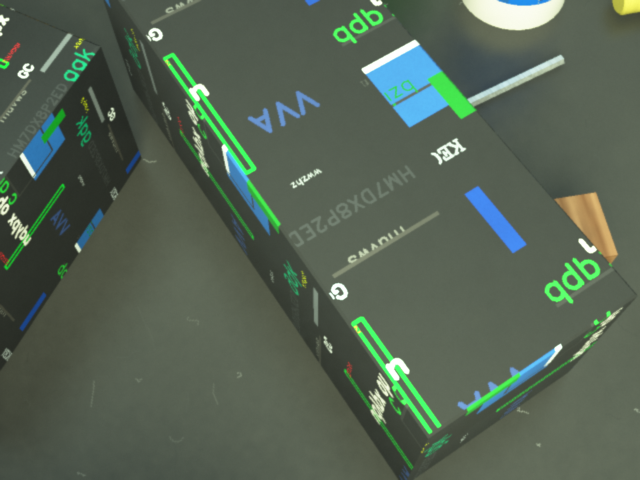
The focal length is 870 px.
What is the depth value of the spot at pixel column 338, row 346? Reply in plain English. From the viewpoint of this photo, the spot at pixel column 338, row 346 is 10.1 inches away.
Pick the nearer of the spot at pixel column 357, row 288 and the spot at pixel column 30, row 275. Reply in plain English. Of the two, the spot at pixel column 357, row 288 and the spot at pixel column 30, row 275, the one nearest the camera is the spot at pixel column 357, row 288.
Estimate the distance between the camera and the spot at pixel column 6, row 130. Reply in plain English. The depth at the spot at pixel column 6, row 130 is 10.2 inches.
30 inches — is the spot at pixel column 263, row 264 closer than that to the camera? Yep.
How much more depth does the spot at pixel column 291, row 300 have than the spot at pixel column 510, row 288? Reply in plain English. The camera's distance to the spot at pixel column 291, row 300 is greater than its distance to the spot at pixel column 510, row 288 by 2.0 inches.
How far apart, point to point, are the spot at pixel column 510, row 288 and the spot at pixel column 291, row 300? Reply in plain English. The distance from the spot at pixel column 510, row 288 to the spot at pixel column 291, row 300 is 3.1 inches.
